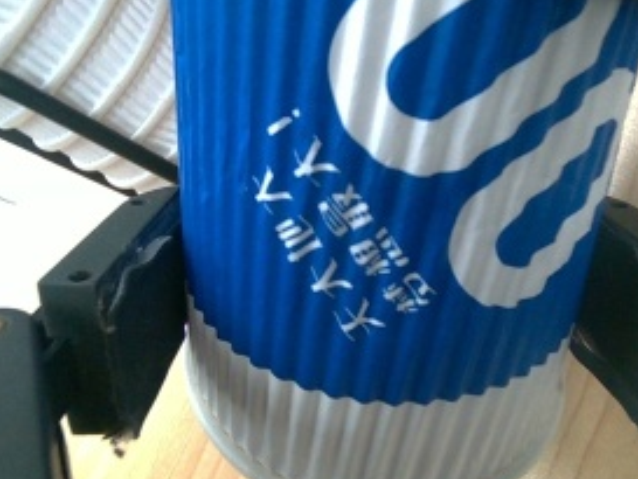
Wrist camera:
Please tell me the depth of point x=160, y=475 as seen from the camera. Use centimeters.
21.1
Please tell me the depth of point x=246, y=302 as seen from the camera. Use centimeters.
7.1
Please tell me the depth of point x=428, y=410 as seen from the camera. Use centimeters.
7.1
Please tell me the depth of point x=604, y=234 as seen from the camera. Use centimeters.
8.4
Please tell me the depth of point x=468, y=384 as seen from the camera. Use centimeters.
7.0
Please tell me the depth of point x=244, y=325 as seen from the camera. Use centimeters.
7.3
